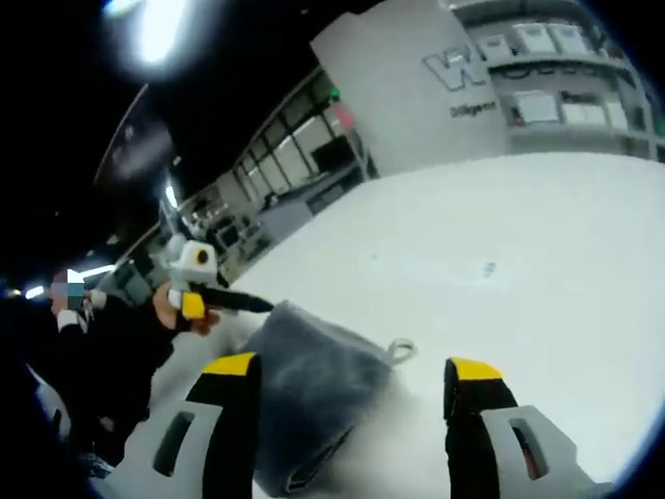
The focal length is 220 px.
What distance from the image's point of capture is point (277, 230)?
2.65 metres

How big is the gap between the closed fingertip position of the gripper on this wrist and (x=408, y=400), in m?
0.09

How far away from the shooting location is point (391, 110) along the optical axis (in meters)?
2.05

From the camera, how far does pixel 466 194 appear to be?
1.427ft

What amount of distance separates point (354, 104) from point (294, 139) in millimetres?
2123

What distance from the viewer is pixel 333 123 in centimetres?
319.4

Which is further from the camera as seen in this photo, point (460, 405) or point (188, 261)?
point (188, 261)

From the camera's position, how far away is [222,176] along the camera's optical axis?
5.25 m

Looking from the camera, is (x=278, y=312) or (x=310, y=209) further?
(x=310, y=209)

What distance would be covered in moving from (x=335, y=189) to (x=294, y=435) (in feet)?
8.00

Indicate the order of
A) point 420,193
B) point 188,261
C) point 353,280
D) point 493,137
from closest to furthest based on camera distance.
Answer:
point 188,261 < point 353,280 < point 420,193 < point 493,137

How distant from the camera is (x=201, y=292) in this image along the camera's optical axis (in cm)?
27.5

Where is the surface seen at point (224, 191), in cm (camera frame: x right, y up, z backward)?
(-346.0, 190.6, -529.8)

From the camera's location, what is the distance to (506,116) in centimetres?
136.3

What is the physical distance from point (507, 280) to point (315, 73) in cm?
391.4

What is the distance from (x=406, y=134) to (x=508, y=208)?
2.30m

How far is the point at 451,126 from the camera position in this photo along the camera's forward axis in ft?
6.05

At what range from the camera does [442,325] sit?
20.9 centimetres

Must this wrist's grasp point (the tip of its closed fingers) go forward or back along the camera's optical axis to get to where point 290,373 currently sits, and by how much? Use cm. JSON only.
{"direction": "forward", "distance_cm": 3.1}

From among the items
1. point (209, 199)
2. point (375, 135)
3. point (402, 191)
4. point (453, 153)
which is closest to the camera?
point (402, 191)

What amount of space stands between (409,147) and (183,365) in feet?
8.75

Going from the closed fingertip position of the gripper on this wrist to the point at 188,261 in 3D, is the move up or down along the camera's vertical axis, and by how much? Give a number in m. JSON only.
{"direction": "up", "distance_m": 0.052}

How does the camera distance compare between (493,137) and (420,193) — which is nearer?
(420,193)

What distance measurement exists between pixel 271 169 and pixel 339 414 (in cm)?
552.7

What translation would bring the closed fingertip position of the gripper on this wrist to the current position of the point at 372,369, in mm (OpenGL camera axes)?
(8, -29, -25)

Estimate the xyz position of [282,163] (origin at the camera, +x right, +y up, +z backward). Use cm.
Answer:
(-148.1, 216.4, -448.7)

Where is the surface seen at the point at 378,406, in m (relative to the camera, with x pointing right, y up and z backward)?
(0.028, -0.133, -0.164)
